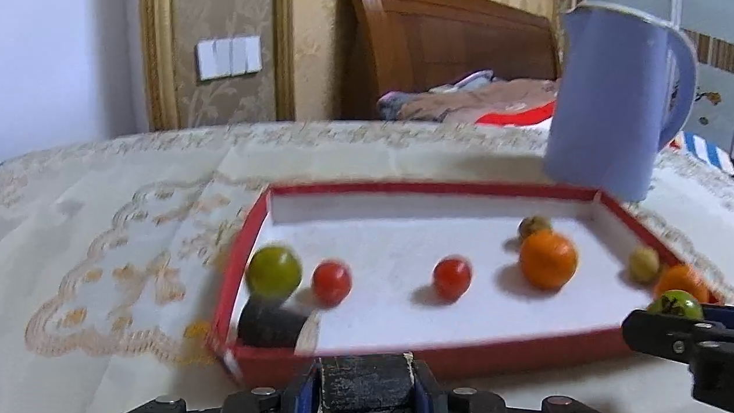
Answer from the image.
Q: Plotting raw top-origin pixel (x, y) centers on a standard y-up chart, which point sits nearer the chart's bottom, the small green fruit at 679,302 or the lilac kettle?
A: The lilac kettle
Q: After mirroring the image left-to-right, which would appear higher, the lilac kettle or the red cherry tomato at 330,276?
A: The lilac kettle
Q: Suppose the lilac kettle was accidentally set down in the red cherry tomato at 330,276's spot. To return it, should it go right or left in this view?
A: Right
Q: First claim: the small green fruit at 679,302 is nearer the camera than the lilac kettle. Second claim: the lilac kettle is nearer the camera than the small green fruit at 679,302. Which is false, the first claim or the second claim?
A: The second claim
Q: Would cropping away the right half of this picture keep the lilac kettle in view?
A: No
Q: Scanning the photo from the right edge inward, does the red cherry tomato at 330,276 show up earlier than the small green fruit at 679,302?
A: No
